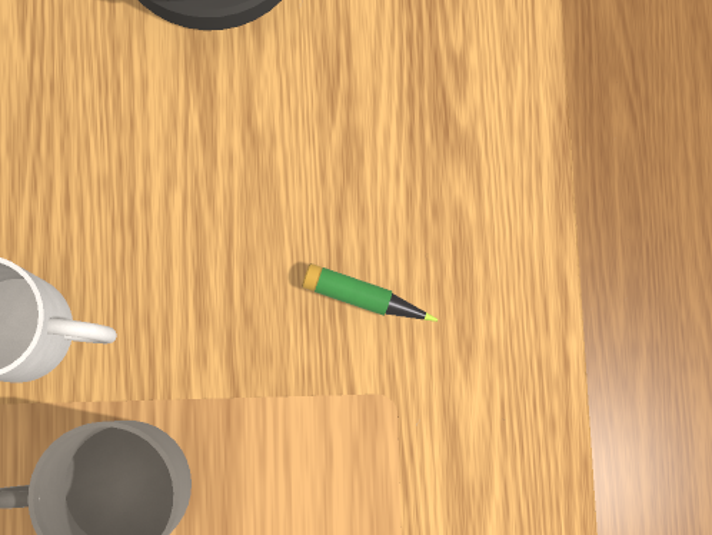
Range to the marker near [359, 293] (metres)? Round it. 0.77
camera to the surface at [10, 475] distance pls
(Unit: metres) Round it. 0.76
Estimate how far from the lens the surface at [195, 505] is. (Unit: metres) Round it. 0.77
From the camera, how far is the surface at [46, 529] (metres)? Round it. 0.67
What is the depth value of the surface at [348, 458] (metres)? Round it. 0.78
